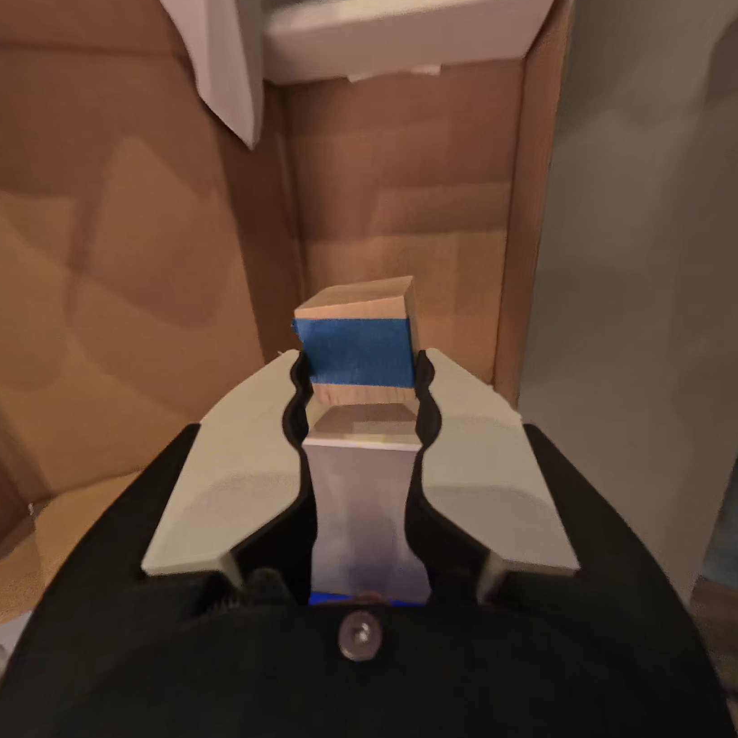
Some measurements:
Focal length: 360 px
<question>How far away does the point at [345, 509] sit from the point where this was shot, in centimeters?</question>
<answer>26 centimeters</answer>
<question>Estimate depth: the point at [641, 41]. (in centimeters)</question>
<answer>14 centimeters</answer>
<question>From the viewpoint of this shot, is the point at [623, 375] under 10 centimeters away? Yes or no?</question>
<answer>No</answer>
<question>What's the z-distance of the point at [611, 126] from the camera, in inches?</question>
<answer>6 inches</answer>
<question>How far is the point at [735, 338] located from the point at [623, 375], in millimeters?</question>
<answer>48 millimeters</answer>
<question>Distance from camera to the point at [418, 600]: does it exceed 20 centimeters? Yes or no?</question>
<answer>Yes</answer>
